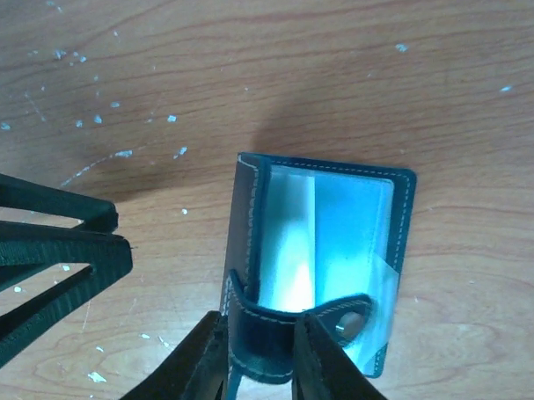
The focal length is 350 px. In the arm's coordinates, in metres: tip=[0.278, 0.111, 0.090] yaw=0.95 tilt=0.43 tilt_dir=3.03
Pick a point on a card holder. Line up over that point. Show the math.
Card holder: at (318, 228)
Going straight down, the gripper lands at: (265, 323)
Error right in the image ≈ 0.010 m
Error up in the image ≈ 0.014 m
Image right, in the arm's axes = (cos(yaw), sin(yaw)) = (cos(0.95), sin(0.95)) = (0.582, 0.813)
Image up, in the arm's axes = (-sin(yaw), cos(yaw)) = (-0.813, 0.582)
Move = error right × image right + error up × image up = 0.010 × (0.582, 0.813) + 0.014 × (-0.813, 0.582) = (-0.006, 0.016) m
New position = tip + move = (0.278, 0.111) + (-0.006, 0.016) = (0.272, 0.127) m
Distance to move = √((-0.006)² + 0.016²) = 0.017 m
Already lined up (within 0.02 m)? 0.017 < 0.02, so yes
